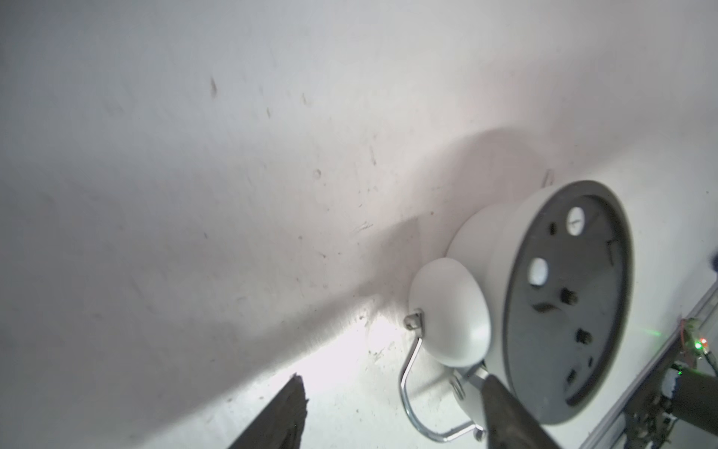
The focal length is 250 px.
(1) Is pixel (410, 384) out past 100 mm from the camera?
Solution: Yes
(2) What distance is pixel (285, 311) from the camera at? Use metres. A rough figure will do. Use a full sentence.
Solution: The z-distance from the camera to pixel (285, 311) is 0.12 m.
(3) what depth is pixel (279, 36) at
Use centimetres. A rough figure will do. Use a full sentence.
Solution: The camera sees pixel (279, 36) at a depth of 11 cm.
